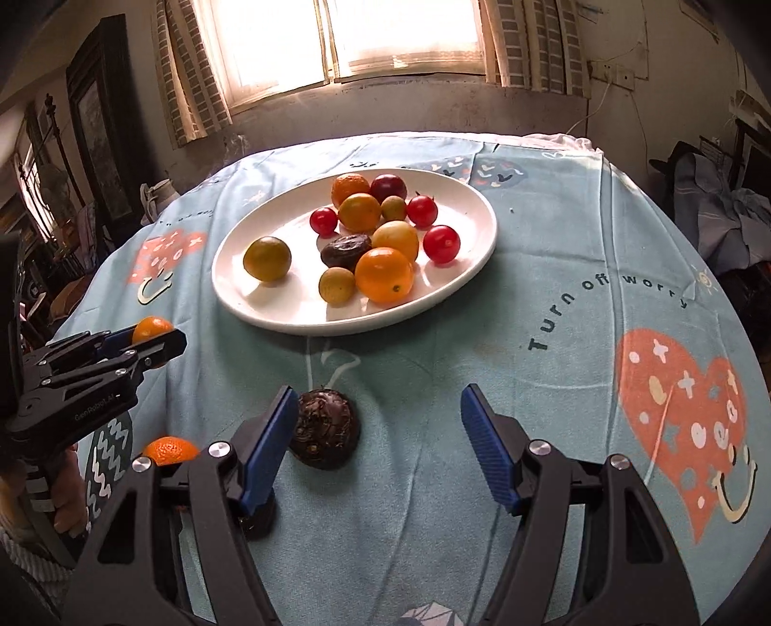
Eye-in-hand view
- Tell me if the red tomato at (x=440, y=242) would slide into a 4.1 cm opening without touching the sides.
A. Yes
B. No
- A
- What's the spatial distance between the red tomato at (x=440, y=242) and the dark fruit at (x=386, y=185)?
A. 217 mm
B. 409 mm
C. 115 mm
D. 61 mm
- C
